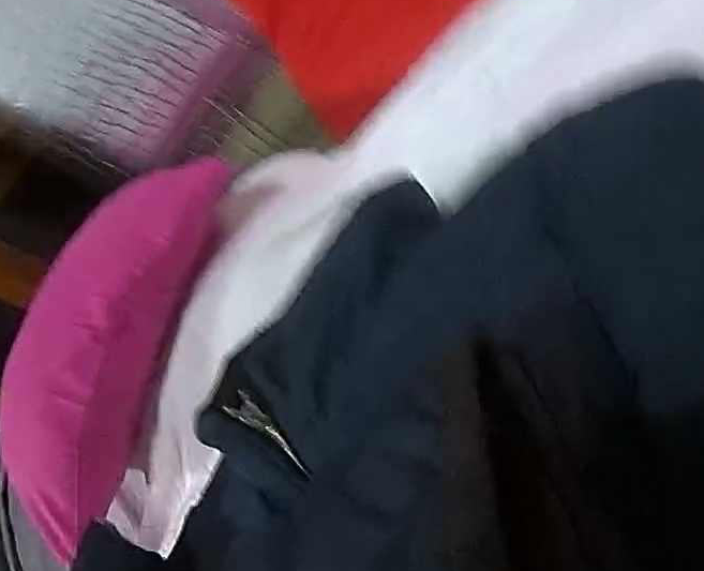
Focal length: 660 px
<question>the point at <465, 89> further than 20 cm from cam
Answer yes or no.</question>
<answer>Yes</answer>
<question>The point at <118, 523> vs the point at <312, 290>: is the first one farther from the camera? Answer yes or no.</question>
<answer>Yes</answer>
<question>Give me the direct distance from the point at <465, 89> to the point at <154, 307>. I need it in cm. Answer in a sentence.</question>
<answer>It's about 31.6 cm.</answer>
<question>Along the viewing direction, how far away is the point at <9, 557>, in cm? Answer in a sentence.</question>
<answer>Its depth is about 76.1 cm.</answer>
<question>Going by depth from the camera, is the point at <32, 315> the nearer one relative to the point at <661, 348>? Answer yes or no.</question>
<answer>No</answer>
<question>I'd like the distance from the camera to the point at <154, 307>. I need it in cm. Answer in a sentence.</question>
<answer>The point at <154, 307> sits about 56.8 cm away.</answer>
